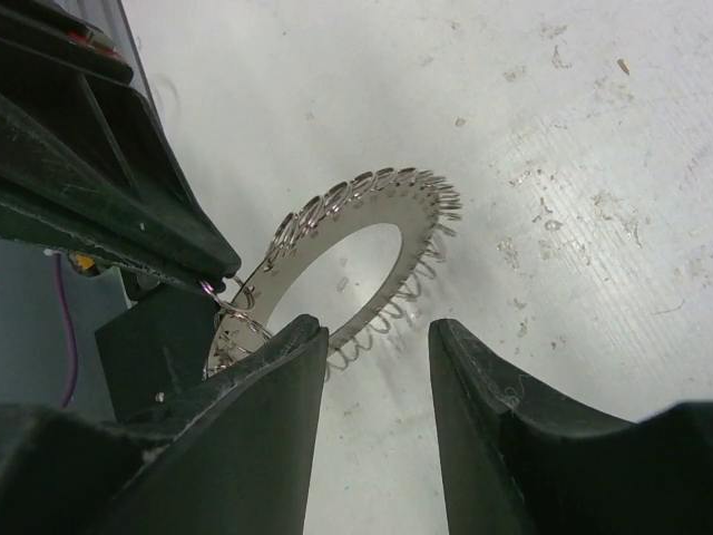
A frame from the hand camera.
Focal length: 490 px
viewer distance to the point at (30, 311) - 510 mm
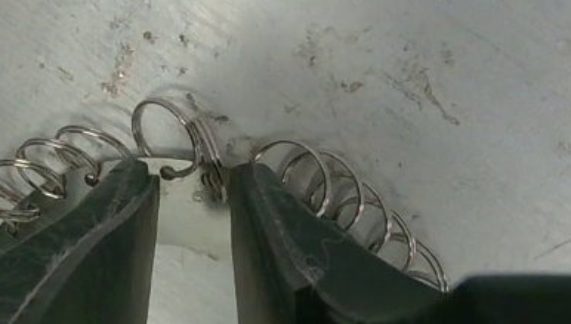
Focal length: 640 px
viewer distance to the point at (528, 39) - 150 mm
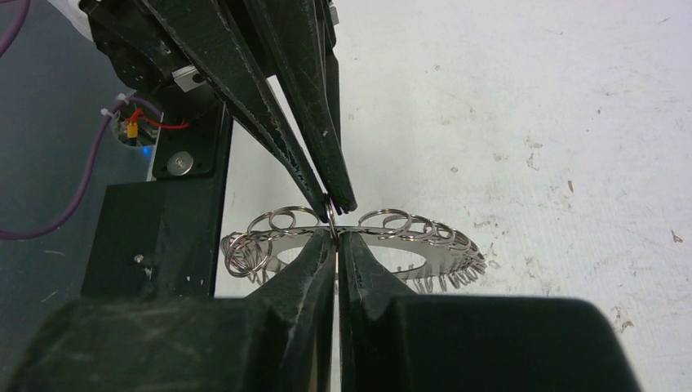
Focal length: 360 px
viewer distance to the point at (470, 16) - 445 mm
